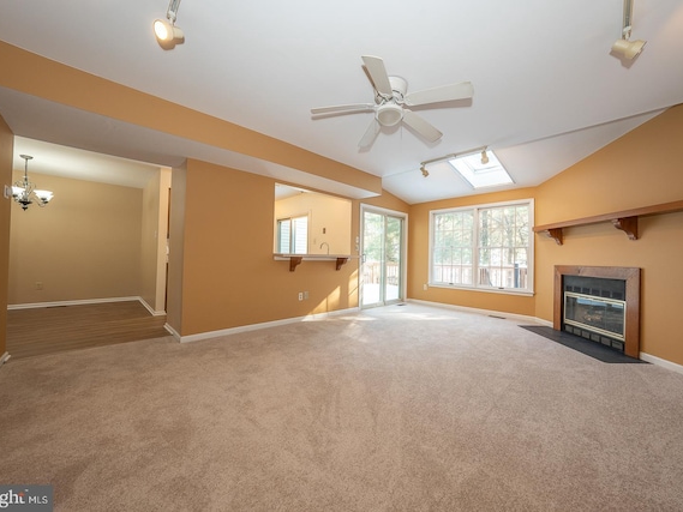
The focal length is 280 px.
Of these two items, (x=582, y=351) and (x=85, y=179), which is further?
(x=85, y=179)

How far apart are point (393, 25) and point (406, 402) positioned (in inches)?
102

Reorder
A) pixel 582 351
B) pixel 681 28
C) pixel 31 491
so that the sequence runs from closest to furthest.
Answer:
pixel 31 491, pixel 681 28, pixel 582 351

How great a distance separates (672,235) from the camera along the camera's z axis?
2.65 m

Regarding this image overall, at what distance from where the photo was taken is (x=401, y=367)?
2716 mm

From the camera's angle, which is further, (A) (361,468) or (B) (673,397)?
(B) (673,397)

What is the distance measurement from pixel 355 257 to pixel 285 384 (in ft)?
10.6

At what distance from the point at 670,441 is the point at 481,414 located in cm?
104

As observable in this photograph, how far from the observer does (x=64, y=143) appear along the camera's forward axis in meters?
3.09

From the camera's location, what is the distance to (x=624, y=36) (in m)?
1.61

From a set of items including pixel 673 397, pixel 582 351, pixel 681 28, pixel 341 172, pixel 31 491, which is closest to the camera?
pixel 31 491

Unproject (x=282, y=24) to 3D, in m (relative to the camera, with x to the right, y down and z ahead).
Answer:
(-0.38, -1.51, 1.86)

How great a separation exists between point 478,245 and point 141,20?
5.53 metres

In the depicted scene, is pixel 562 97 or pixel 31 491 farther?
pixel 562 97

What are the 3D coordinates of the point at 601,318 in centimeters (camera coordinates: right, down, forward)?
(338, 81, 347)

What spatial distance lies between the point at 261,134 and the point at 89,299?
5.80 meters

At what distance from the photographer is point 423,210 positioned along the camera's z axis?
641 cm

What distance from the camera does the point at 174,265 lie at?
3.88m

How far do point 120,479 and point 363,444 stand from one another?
3.93ft

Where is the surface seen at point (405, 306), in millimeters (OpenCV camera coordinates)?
(1431, 1114, 6144)

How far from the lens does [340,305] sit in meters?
5.31

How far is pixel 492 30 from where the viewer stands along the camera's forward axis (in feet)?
5.88

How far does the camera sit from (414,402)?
207 centimetres
